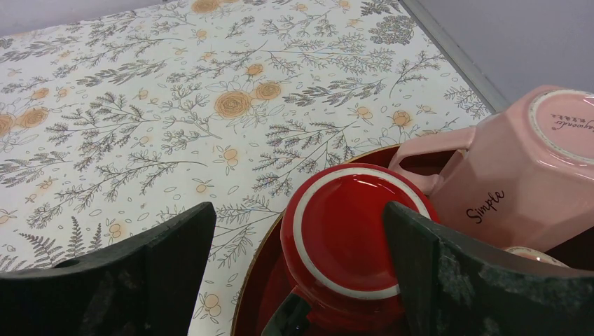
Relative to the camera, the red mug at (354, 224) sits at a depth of 0.159m.
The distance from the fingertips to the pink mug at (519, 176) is 0.110m.
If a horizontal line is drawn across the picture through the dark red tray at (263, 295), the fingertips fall above it.
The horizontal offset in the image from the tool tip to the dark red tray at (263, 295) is 0.025m to the left.
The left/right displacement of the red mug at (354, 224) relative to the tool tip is 0.029m to the right.
